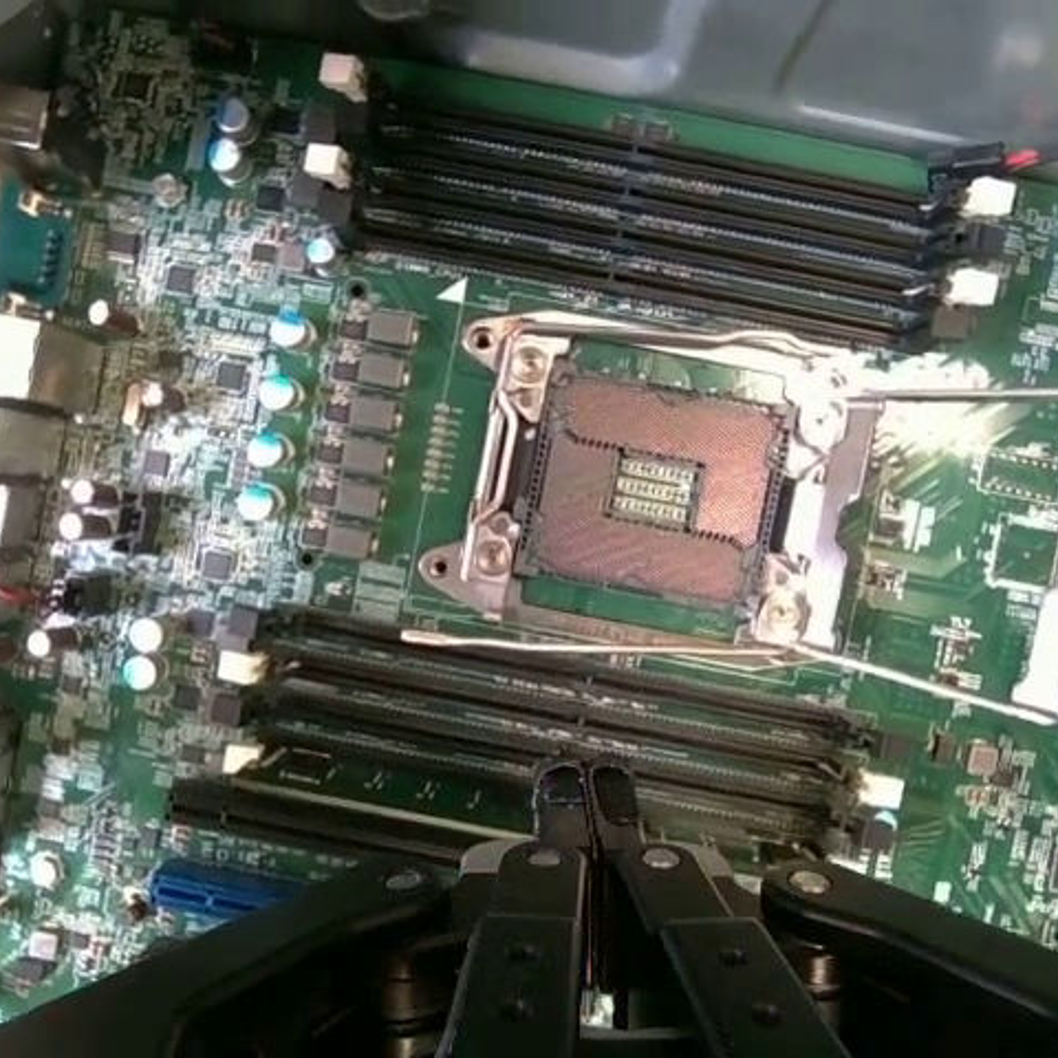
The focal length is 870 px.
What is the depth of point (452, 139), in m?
0.207
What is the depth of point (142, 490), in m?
0.207
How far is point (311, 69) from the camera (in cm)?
20.9
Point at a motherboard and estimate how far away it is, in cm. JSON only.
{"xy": [1054, 662], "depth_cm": 15.2}
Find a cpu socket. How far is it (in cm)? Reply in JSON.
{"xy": [644, 486], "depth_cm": 20.9}
